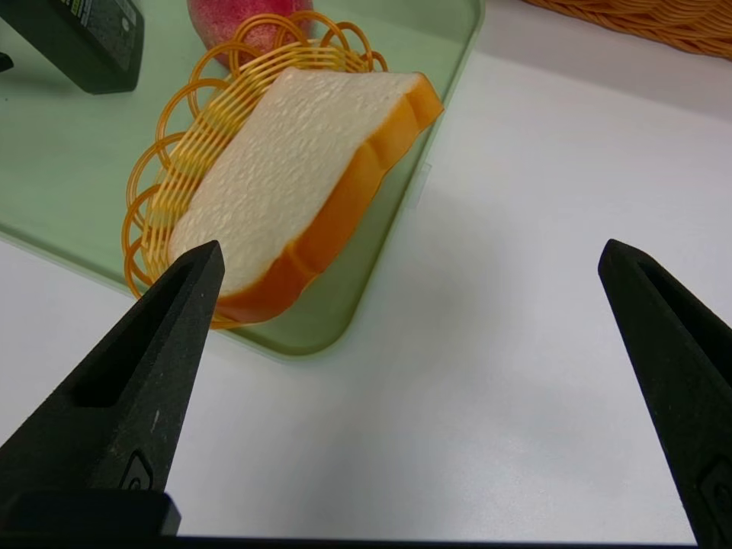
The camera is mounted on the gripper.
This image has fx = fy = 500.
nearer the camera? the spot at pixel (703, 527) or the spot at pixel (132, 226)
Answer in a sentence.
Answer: The nearer one is the spot at pixel (703, 527).
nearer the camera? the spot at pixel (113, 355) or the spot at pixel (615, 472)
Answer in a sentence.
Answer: The nearer one is the spot at pixel (113, 355).
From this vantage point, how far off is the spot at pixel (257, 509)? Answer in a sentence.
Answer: It's about 26.1cm away.
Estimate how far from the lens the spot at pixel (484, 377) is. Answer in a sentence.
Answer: It's roughly 26.6cm from the lens.
